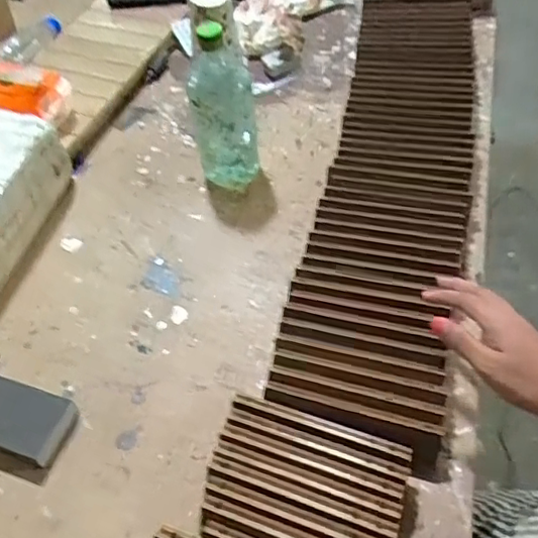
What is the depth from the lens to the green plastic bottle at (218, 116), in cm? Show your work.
Edges: (208, 19), (234, 191)
Physical span parallel to the image plane ≈ 22.6 cm
Apparent span = √((234 - 208)² + (191 - 19)²) = 174 px
Focal length ≈ 600 px
Depth = focal length × physical span / apparent span = 600 × 22.6 / 174 = 77.9 cm
